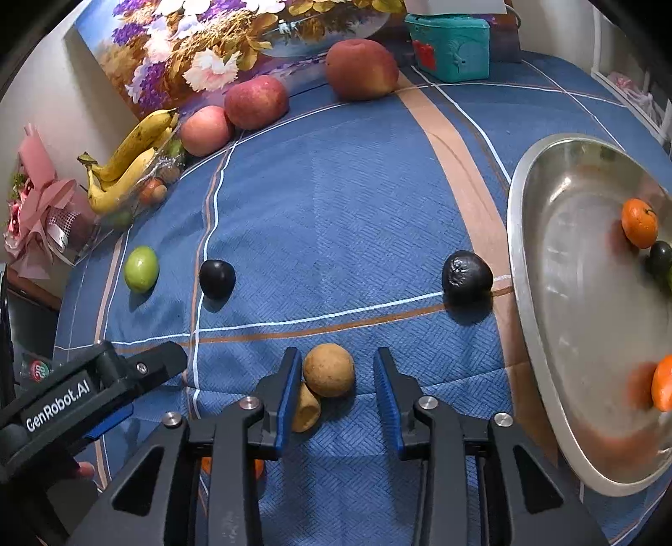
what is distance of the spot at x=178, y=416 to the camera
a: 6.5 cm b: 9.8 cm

a

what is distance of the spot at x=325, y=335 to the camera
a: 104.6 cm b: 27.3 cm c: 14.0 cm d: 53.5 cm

c

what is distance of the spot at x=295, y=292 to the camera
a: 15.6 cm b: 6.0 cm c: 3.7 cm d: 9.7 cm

a

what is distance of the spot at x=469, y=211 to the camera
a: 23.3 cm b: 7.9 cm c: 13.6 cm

c

